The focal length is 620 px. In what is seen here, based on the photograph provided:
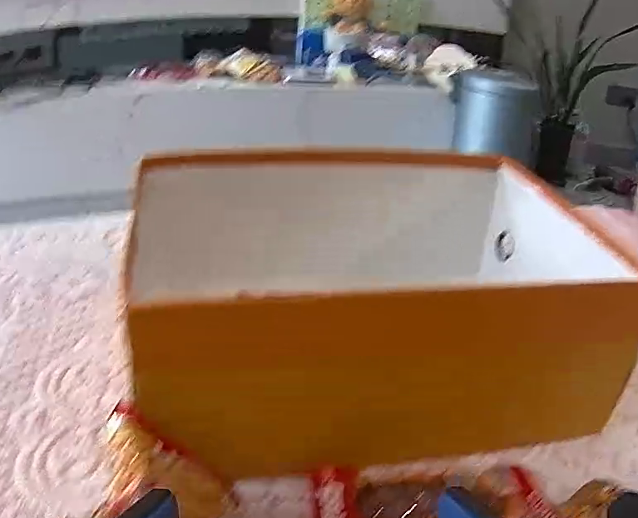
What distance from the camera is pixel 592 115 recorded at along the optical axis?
7.554ft

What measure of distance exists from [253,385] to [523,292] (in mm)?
138

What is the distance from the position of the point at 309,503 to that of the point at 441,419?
0.084 m

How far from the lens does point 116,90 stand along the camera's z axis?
1.638 meters

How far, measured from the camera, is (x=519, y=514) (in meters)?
0.296

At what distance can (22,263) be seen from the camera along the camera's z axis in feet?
1.702

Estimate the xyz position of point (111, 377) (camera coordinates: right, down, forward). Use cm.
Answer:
(-13.7, 7.6, 38.8)

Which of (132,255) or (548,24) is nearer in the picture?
(132,255)

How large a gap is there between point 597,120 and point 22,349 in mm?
2421

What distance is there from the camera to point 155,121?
5.499 feet

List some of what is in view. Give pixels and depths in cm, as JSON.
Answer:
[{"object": "red-ended pack", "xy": [337, 510], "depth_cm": 29.0}, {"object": "open orange box", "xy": [385, 370], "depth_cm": 29.7}]

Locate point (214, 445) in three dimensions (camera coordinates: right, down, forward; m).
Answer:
(-0.053, 0.092, 0.298)

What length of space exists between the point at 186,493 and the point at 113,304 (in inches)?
9.74

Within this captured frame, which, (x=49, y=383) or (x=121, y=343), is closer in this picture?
(x=49, y=383)

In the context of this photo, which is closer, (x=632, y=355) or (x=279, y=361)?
(x=279, y=361)

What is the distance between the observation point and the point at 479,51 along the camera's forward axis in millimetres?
2074

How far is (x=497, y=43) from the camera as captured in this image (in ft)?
6.787

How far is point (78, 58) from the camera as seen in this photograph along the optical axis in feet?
5.894
